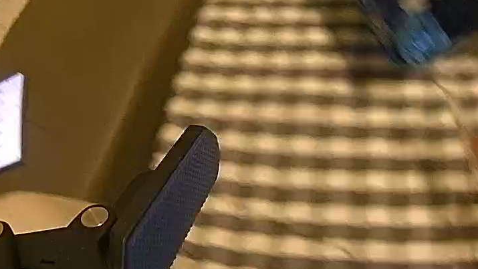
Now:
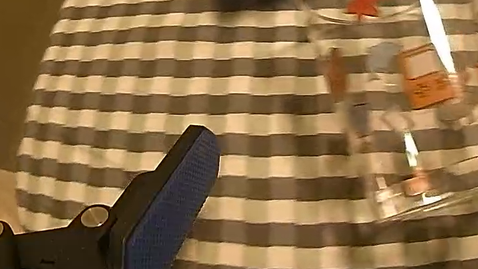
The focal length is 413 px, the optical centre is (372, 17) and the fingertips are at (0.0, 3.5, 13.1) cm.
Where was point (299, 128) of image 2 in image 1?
[433, 185]
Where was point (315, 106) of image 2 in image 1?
[444, 167]
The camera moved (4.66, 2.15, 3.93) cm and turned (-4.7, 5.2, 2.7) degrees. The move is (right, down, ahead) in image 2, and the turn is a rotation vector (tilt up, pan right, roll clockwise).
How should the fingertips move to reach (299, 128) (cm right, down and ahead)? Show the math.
Match in image 1: (433, 185)
Lens distortion: significant, but it mostly cancels in the depth
Corrected for the turn = (433, 185) rotated by (4.7, -5.2, -2.7) degrees = (401, 143)
Shift in x = 401 - 299 = 102 px
Pixels from centre = 401 - 372 = 29 px
Depth = (focal length * move right - pixels from centre * move ahead) / shift = (413 * 4.66 - 29 * 3.93) / 102 = (1924.58 - 113.97) / 102 = 1810.61 / 102 = 17.8 cm
Right of the camera ≈ -3.2 cm
Down from the camera ≈ 4.9 cm
From the fingertips = (right, down, depth) - fingertips = (-3.2, 4.9, 17.8) - (0.0, 3.5, 13.1) = (-3.2, 1.4, 4.7) cm
Between the fingers? no
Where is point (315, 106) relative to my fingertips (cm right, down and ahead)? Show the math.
Match in image 1: (444, 167)
Lens distortion: too large to triangulate
Depth ≈ 17.4 cm
Right of the camera = (x - centre x) * depth / focal length = (315 - 372) * 17.4 / 413 = -2.4 cm
Down from the camera = (y - centre y) * depth / focal length = (106 - 17) * 17.4 / 413 = 3.7 cm
From the fingertips = (right, down, depth) - fingertips = (-2.4, 3.7, 17.4) - (0.0, 3.5, 13.1) = (-2.4, 0.2, 4.3) cm
Between the fingers? no
